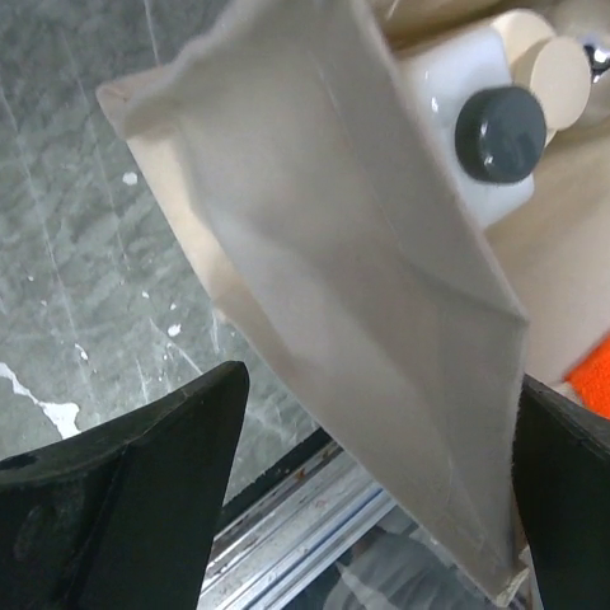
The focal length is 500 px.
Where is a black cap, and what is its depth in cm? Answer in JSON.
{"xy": [501, 121], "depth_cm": 17.7}
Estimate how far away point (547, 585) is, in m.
0.099
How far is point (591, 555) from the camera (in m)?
0.086
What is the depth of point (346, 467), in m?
0.419
